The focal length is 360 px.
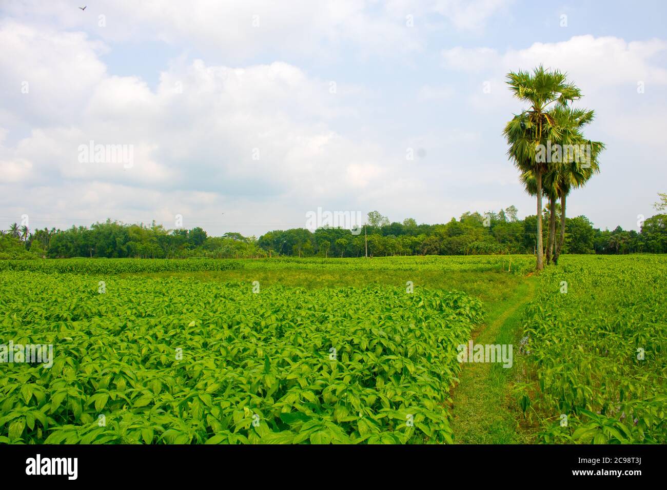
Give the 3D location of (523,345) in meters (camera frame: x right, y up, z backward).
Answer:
(4.53, -2.41, -8.57)

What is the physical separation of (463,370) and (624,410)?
3.34 meters

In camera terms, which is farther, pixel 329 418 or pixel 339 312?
pixel 339 312

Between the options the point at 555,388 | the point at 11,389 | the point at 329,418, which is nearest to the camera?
the point at 329,418

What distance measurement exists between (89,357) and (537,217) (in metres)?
26.5

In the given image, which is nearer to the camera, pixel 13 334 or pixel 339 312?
pixel 13 334

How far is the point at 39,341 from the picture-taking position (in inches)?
220

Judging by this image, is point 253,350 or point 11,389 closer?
point 11,389

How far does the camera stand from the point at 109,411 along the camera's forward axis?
11.9 feet

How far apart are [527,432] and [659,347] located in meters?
4.44

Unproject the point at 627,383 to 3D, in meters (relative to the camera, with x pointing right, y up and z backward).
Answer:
(3.74, -1.77, -4.57)

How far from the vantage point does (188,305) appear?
9.47 meters

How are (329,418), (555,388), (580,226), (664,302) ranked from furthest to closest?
(580,226)
(664,302)
(555,388)
(329,418)

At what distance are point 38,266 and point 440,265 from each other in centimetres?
4453

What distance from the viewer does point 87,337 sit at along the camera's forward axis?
220 inches

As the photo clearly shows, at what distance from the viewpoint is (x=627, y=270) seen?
75.6ft

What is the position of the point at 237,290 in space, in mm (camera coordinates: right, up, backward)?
(-3603, -1720, -13438)

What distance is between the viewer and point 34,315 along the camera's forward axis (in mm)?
8203

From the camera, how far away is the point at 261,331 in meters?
7.20

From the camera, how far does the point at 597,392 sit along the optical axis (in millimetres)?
5473

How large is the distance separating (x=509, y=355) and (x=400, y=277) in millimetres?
18186

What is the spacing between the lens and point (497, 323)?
11.4 metres

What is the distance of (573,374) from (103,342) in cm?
690
